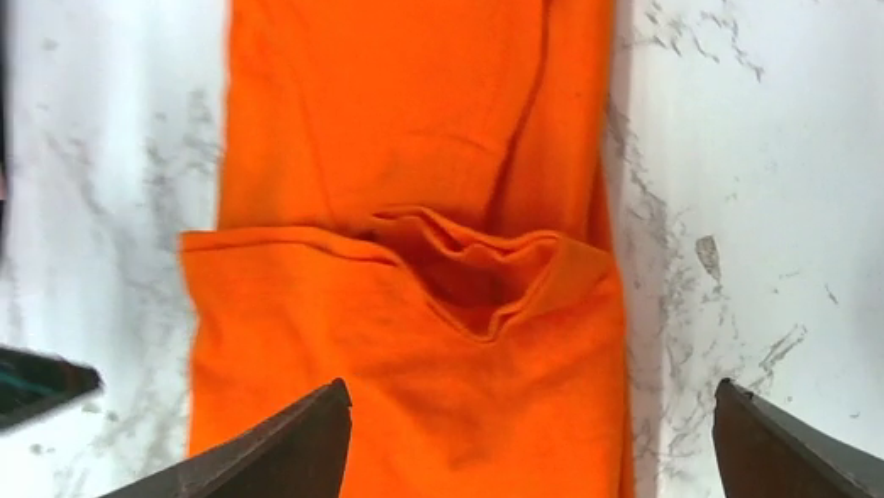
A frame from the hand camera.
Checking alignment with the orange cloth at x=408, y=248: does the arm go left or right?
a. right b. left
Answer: b
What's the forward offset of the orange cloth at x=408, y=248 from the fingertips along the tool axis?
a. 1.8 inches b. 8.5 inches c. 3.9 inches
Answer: c
